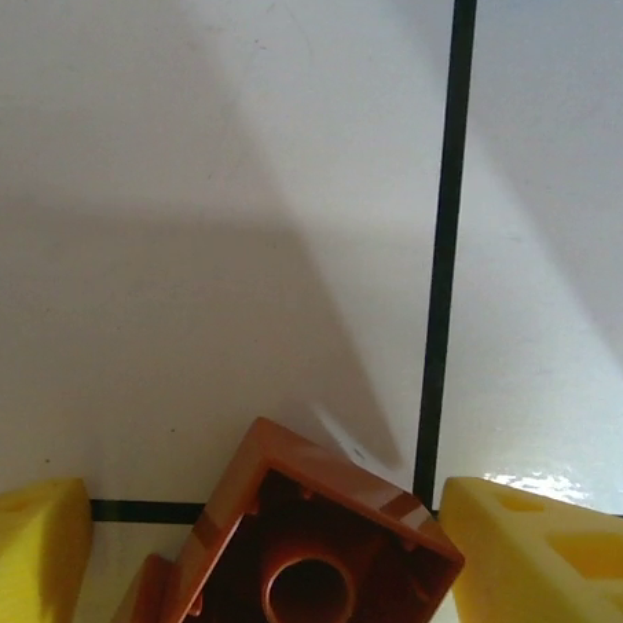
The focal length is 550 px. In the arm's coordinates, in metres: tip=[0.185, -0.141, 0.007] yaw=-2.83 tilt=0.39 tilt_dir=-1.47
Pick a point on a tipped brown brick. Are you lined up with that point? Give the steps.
Tipped brown brick: at (305, 550)
Going straight down, the gripper lands at: (262, 502)
Error right in the image ≈ 0.004 m
Error up in the image ≈ 0.002 m
Image right, in the arm's axes = (cos(yaw), sin(yaw)) = (cos(-2.83), sin(-2.83)) = (-0.952, -0.307)
Image up, in the arm's axes = (-sin(yaw), cos(yaw)) = (0.307, -0.952)
Move = error right × image right + error up × image up = 0.004 × (-0.952, -0.307) + 0.002 × (0.307, -0.952) = (-0.003, -0.003) m
New position = tip + move = (0.185, -0.141) + (-0.003, -0.003) = (0.182, -0.144) m
Distance to move = √((-0.003)² + (-0.003)²) = 0.004 m
Lined up (within 0.02 m)? 0.004 < 0.02, so yes
